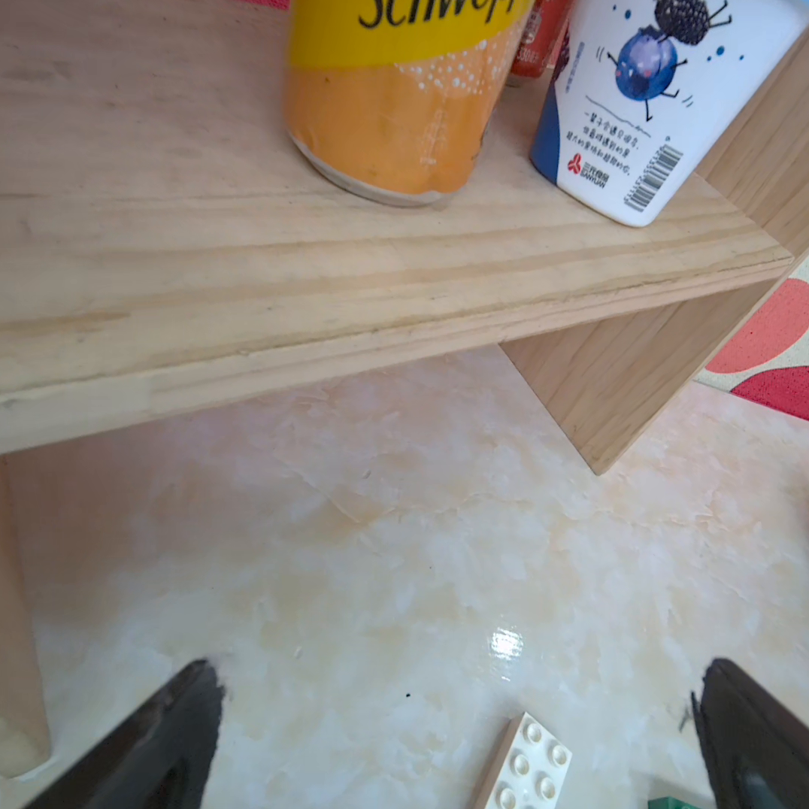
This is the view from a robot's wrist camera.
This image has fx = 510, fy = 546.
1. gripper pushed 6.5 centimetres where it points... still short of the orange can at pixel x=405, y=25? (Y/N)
Y
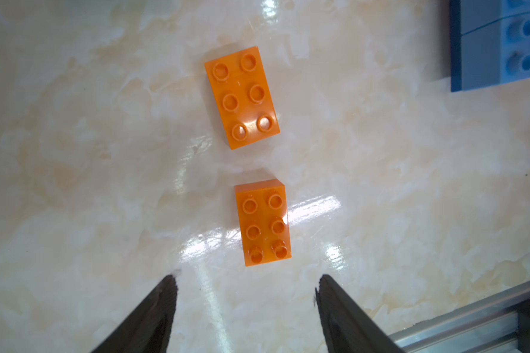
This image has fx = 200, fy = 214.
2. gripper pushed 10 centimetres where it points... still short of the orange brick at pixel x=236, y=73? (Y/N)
N
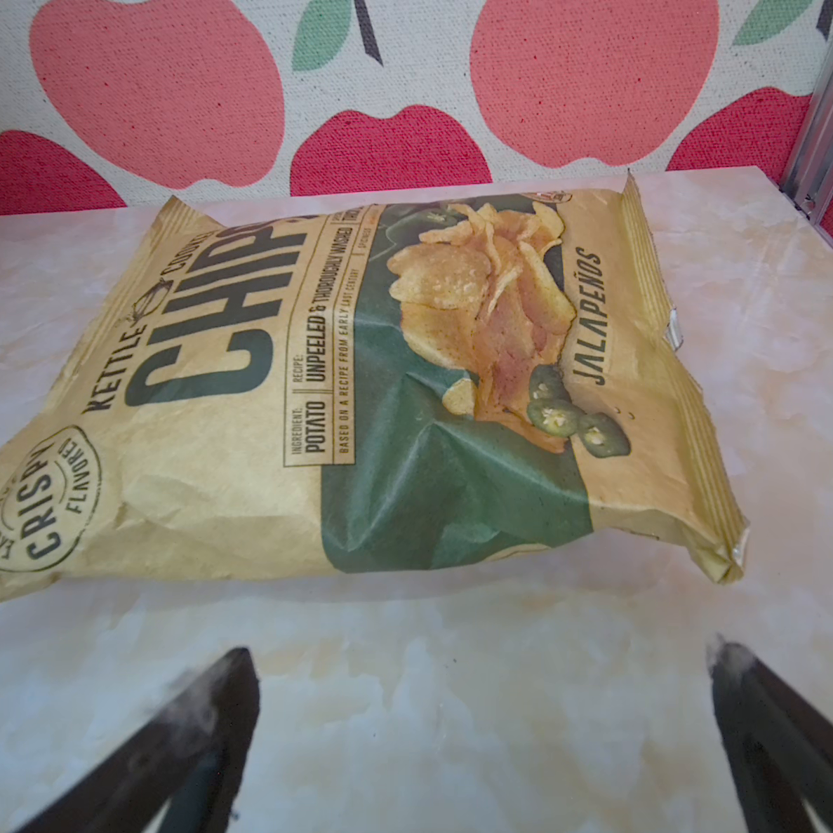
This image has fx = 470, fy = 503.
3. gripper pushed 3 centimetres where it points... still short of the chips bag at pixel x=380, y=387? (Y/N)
Y
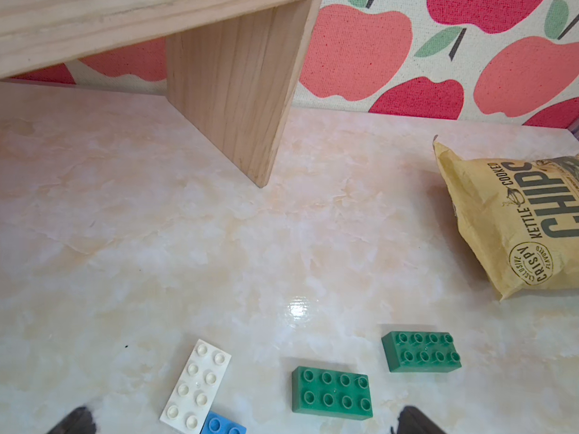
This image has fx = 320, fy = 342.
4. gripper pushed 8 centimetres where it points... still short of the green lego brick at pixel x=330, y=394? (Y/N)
Y
